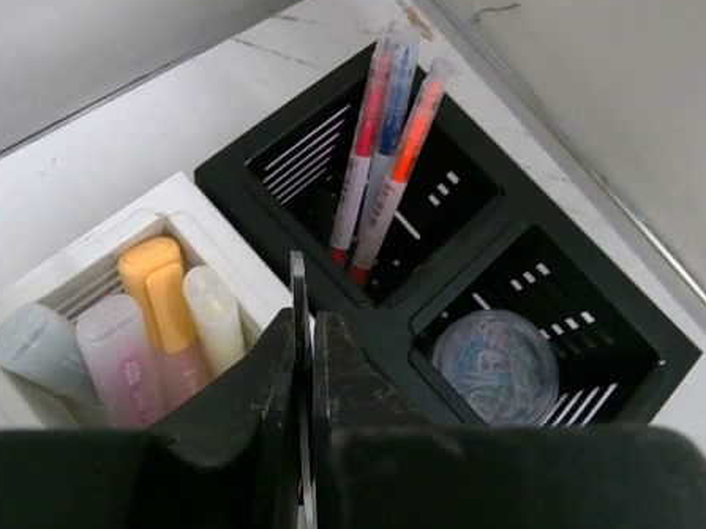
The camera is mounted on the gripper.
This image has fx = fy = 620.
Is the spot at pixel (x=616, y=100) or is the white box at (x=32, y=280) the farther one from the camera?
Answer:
The spot at pixel (x=616, y=100)
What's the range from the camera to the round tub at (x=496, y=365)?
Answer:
29.5 cm
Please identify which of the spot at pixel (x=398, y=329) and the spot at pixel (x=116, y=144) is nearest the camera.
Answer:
The spot at pixel (x=398, y=329)
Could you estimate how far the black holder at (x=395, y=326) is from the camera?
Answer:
22.9 cm
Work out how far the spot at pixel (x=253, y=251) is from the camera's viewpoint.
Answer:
22.8 cm
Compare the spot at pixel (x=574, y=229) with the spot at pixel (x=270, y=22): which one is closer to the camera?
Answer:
The spot at pixel (x=574, y=229)
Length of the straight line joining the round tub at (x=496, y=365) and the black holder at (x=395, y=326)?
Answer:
8.8 cm
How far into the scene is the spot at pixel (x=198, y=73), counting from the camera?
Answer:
38.9 cm
